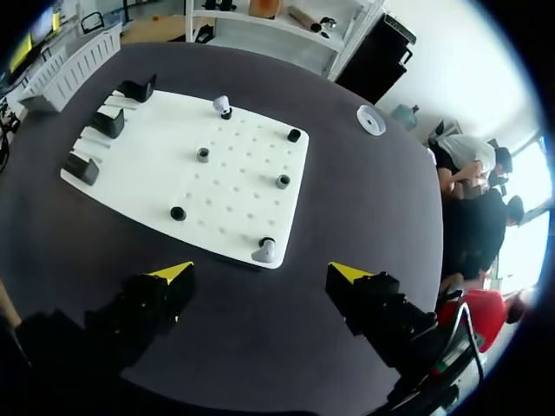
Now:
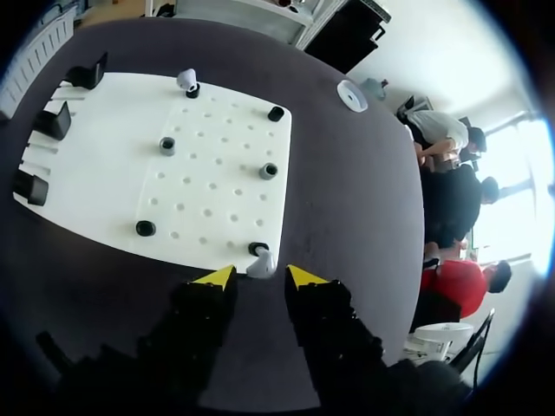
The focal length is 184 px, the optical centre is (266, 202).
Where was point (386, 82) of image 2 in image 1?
[417, 108]
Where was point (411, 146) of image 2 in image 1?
[432, 167]
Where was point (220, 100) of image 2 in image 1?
[248, 122]
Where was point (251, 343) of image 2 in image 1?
[248, 331]
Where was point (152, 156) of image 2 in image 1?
[190, 161]
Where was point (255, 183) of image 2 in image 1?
[271, 190]
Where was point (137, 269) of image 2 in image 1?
[164, 245]
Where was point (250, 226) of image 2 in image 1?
[262, 224]
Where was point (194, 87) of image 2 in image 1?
[227, 111]
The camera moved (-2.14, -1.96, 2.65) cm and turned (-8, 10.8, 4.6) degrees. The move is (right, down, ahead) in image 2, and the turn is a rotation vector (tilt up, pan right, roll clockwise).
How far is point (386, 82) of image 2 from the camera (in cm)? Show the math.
Same point in image 1: (417, 108)
Lens distortion: too large to triangulate
Depth ≈ 116.1 cm
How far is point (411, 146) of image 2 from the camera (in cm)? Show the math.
Same point in image 1: (432, 167)
Lens distortion: too large to triangulate
Depth ≈ 34.2 cm
